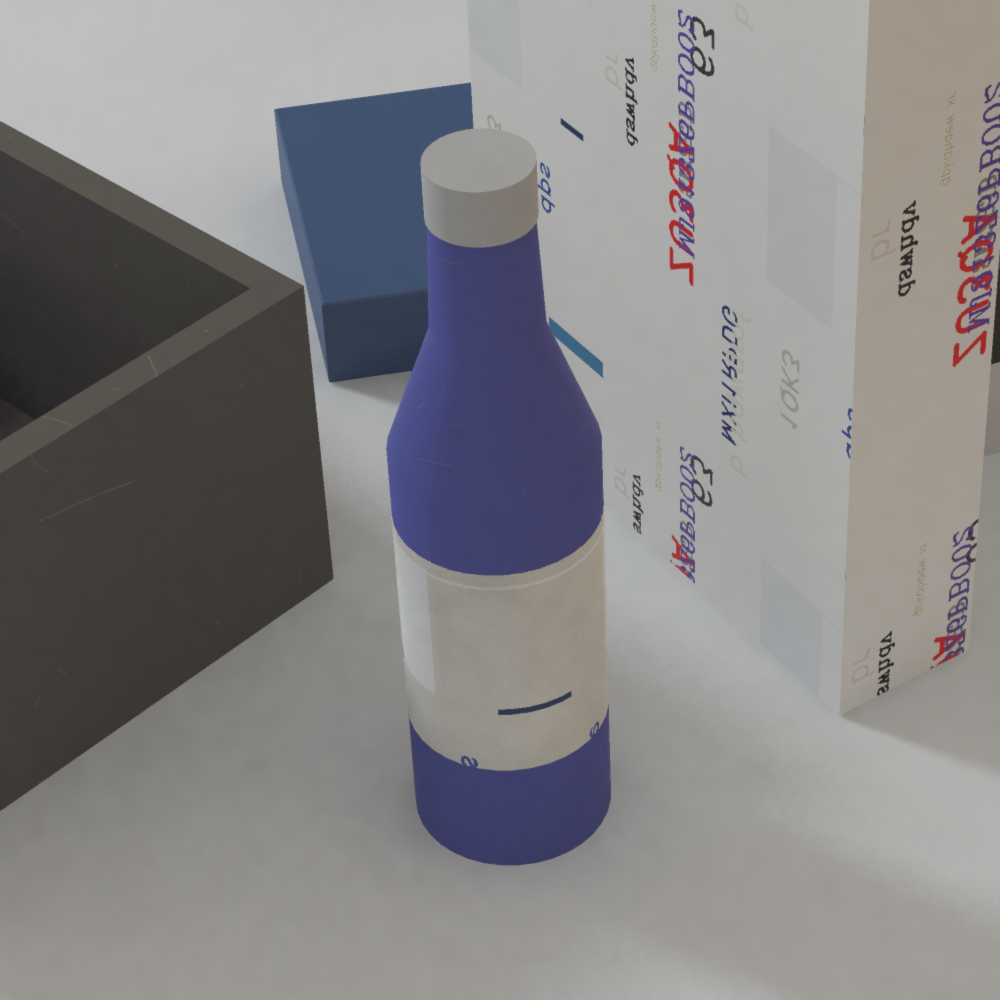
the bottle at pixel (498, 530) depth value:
81.6 cm.
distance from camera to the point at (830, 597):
91.8 cm.
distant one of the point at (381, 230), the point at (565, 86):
The point at (381, 230).
